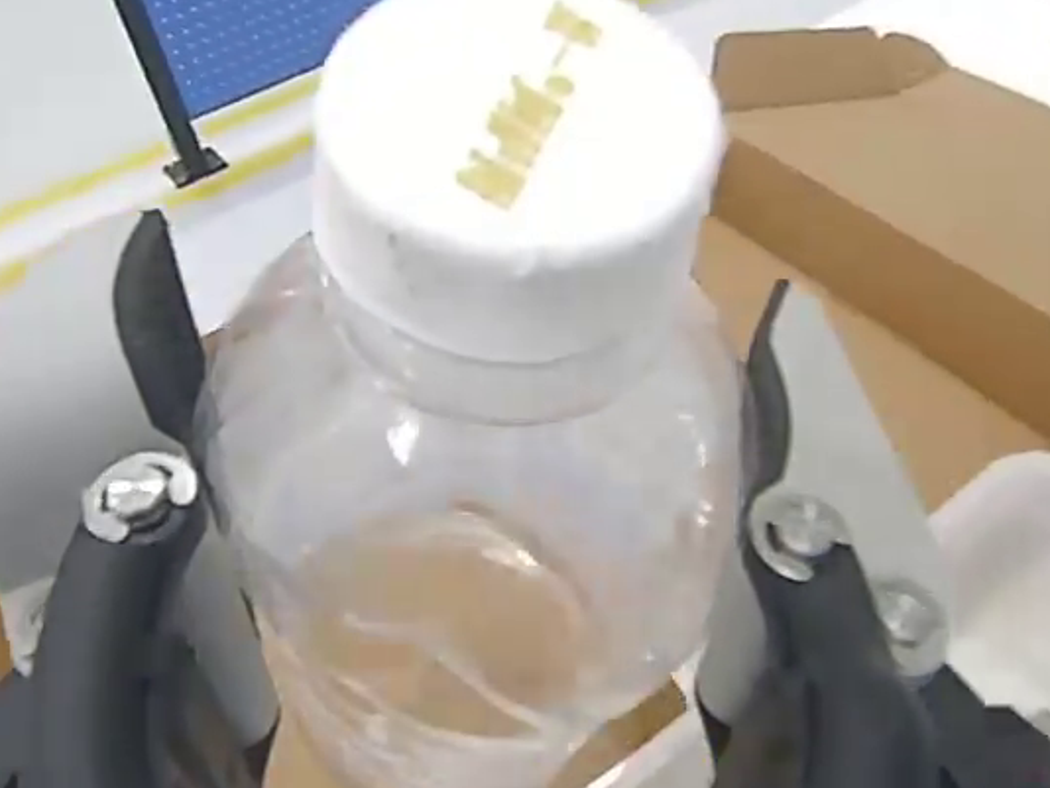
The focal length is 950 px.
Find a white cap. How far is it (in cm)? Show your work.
Pixel: (520, 146)
Edges: (316, 164), (715, 172)
Apparent size = √((715 - 316)² + (172 - 164)²) = 399 px
Actual size ≈ 3.3 cm
Depth = focal length · actual size / apparent size = 950 · 3.3 / 399 = 7.9 cm
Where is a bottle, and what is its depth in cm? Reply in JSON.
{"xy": [474, 399], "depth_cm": 8.8}
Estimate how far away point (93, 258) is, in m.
0.111
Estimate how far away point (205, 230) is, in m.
2.194
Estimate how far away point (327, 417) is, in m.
0.096
